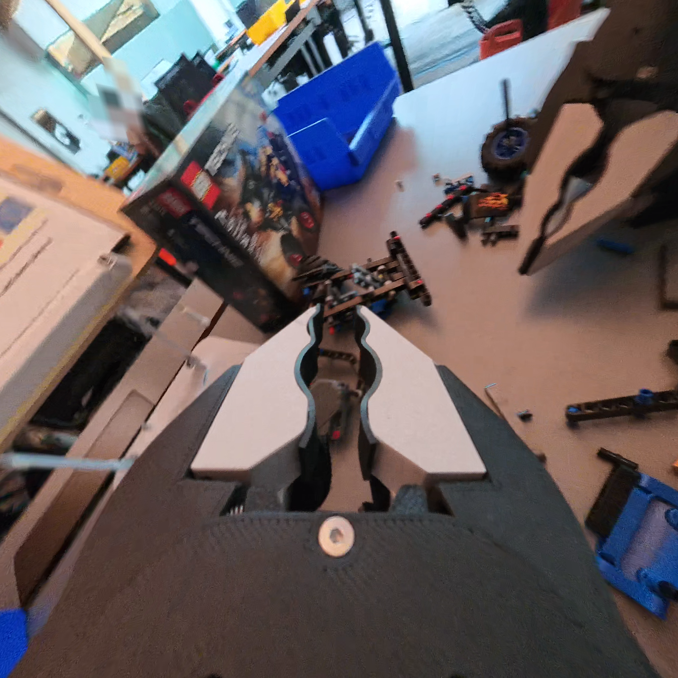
Q1. What depth would a depth sensor at the camera report for the wheel @ (506, 147)?
[a] 29 cm
[b] 56 cm
A1. [a]

Q2. depth of the printed toy box @ (235, 205)
[a] 43 cm
[b] 66 cm
[c] 28 cm
A2. [c]

Q3. Let me know the depth of the black beam-frame assembly @ (388, 273).
[a] 14 cm
[b] 7 cm
[c] 28 cm
[d] 57 cm
A3. [c]

Q4. Assess if the spot at pixel (435, 469) is at a larger distance from the camera than the grey table @ (477, 330).
[a] Yes
[b] No
A4. [b]

Q5. Depth order question: does the spot at pixel (195, 185) come after the spot at pixel (314, 34) going away from the camera?
[a] Yes
[b] No
A5. [b]

